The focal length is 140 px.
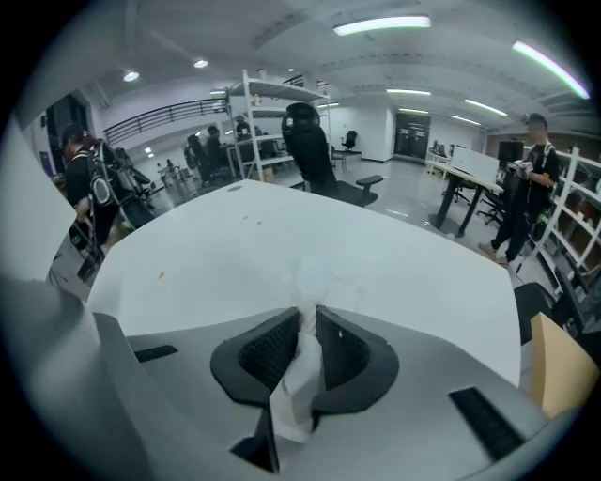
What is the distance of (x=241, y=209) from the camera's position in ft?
0.990

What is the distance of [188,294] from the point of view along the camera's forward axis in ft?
0.432

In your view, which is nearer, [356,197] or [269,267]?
[269,267]

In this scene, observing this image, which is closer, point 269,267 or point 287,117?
point 269,267

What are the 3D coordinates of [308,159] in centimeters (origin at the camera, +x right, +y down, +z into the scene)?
(0.7, -48.5, 79.0)

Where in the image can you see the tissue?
(297, 376)

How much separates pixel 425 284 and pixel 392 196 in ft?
8.784

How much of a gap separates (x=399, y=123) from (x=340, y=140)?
8.733ft

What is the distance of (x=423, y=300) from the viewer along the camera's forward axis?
110 mm

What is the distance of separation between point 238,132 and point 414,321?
9.373 feet

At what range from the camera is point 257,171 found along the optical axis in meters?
1.980

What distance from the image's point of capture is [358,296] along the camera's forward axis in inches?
4.89

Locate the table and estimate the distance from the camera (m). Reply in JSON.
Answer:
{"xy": [395, 273], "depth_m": 0.139}

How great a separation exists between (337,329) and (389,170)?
503.8 cm

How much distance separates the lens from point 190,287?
0.139 metres

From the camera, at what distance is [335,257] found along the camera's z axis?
0.166 metres

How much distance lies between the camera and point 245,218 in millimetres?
264

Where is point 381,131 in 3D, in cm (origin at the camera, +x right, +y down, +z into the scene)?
(287.7, -420.8, 433.8)

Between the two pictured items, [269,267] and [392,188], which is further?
[392,188]
